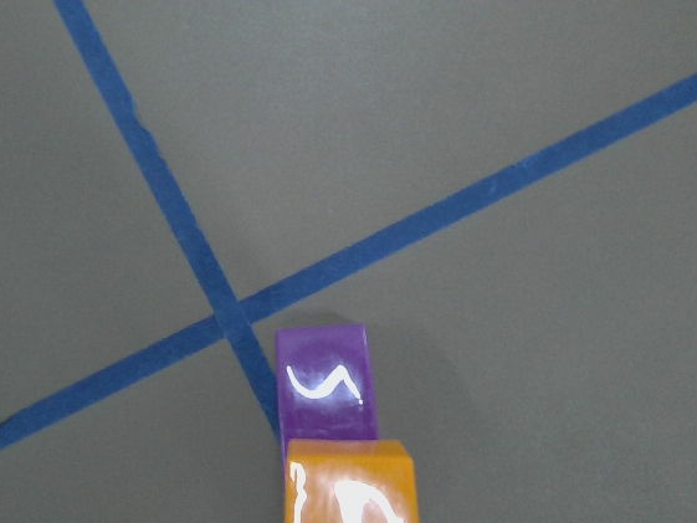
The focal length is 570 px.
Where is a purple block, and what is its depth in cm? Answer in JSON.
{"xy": [326, 385], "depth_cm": 18.5}
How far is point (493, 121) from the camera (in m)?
0.22
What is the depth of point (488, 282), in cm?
21.4
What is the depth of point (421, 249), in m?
0.21
